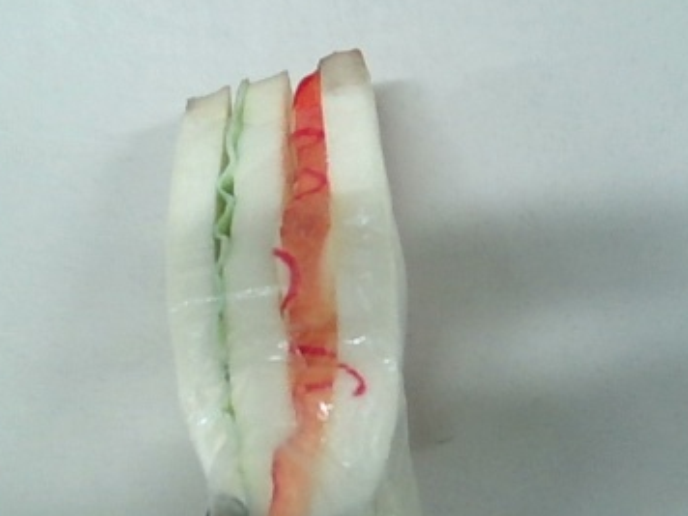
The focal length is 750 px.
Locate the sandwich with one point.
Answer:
(288,352)

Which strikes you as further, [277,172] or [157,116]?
[157,116]

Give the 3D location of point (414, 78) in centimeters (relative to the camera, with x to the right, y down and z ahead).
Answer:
(2.1, -5.2, 21.9)

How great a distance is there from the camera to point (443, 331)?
0.764 ft

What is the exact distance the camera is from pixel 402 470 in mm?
140

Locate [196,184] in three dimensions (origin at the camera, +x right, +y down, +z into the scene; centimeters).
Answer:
(-3.0, -1.5, 15.0)

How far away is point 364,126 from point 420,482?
0.443 feet

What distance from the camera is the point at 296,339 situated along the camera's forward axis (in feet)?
0.439

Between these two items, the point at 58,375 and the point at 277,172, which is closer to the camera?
the point at 277,172

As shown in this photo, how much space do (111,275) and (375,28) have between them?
0.108 meters

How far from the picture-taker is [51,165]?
0.732 feet

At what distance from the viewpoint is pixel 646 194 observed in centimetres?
22.6

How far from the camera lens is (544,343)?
23.4 cm

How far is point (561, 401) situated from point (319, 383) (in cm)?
13.2

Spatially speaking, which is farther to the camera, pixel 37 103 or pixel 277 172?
pixel 37 103

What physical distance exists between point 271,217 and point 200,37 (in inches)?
3.80

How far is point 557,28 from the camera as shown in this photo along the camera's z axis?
8.54 inches

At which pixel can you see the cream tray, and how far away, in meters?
(652, 178), 0.225 meters

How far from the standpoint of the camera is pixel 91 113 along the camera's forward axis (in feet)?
0.723
